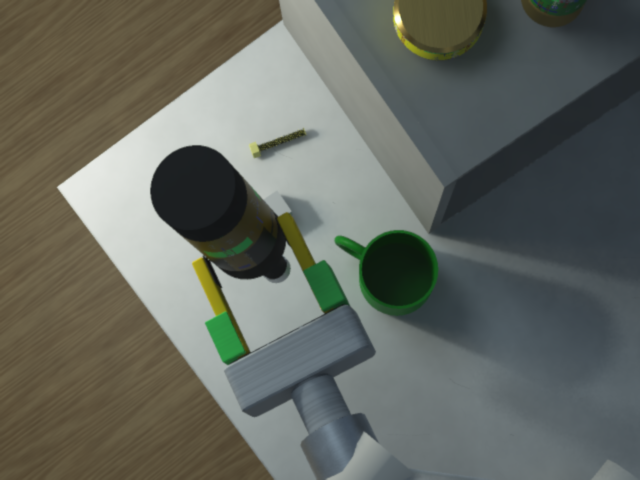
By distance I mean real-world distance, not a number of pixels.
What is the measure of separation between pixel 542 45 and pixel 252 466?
45.94 inches

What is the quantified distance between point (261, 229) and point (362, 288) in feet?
0.98

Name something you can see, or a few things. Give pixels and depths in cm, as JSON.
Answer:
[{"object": "bottle", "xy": [219, 214], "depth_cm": 130.6}, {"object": "bolt", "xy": [274, 142], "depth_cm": 175.3}]

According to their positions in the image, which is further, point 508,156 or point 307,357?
point 508,156

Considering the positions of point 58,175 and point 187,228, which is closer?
point 187,228

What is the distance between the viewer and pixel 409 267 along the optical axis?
1737 millimetres

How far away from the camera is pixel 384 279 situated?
1.74 m

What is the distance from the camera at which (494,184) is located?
1736mm

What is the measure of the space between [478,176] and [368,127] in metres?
0.16

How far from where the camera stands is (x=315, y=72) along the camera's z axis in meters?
1.77

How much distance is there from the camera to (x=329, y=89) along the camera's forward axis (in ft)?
5.78

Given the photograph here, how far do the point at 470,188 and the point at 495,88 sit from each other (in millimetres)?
320

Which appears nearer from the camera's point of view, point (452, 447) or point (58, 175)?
point (452, 447)

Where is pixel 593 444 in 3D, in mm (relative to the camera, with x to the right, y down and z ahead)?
(304, 227, 1711)

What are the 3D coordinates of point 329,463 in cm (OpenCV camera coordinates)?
(0.8, 19.7, 135.5)

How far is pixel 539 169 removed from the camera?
1.75 metres

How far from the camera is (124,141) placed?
1.77m

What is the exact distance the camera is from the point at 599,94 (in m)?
1.75
